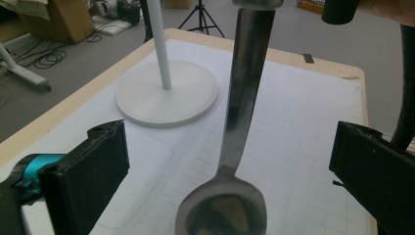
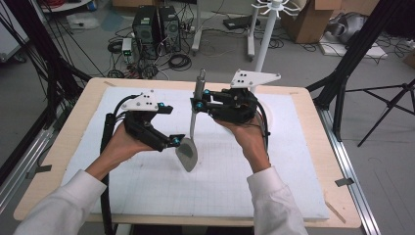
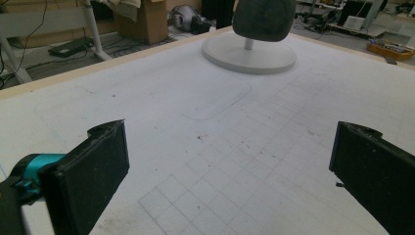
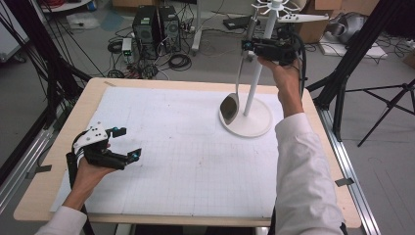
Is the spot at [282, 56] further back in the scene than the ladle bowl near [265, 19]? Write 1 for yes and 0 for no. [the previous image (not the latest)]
1
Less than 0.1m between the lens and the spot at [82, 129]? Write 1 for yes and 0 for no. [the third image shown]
0
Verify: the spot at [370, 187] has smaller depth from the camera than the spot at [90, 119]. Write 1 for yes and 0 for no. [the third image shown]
1
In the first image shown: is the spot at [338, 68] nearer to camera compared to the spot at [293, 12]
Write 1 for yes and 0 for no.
1
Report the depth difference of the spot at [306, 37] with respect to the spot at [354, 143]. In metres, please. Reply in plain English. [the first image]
2.00m more distance.
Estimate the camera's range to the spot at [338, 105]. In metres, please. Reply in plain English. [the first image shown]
About 0.42m.
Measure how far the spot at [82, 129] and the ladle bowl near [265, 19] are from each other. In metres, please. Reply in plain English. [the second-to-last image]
Straight line: 0.31m.
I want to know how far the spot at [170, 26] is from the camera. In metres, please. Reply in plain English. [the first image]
About 2.21m from the camera.
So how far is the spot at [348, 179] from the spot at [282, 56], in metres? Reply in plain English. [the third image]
Close to 0.42m.
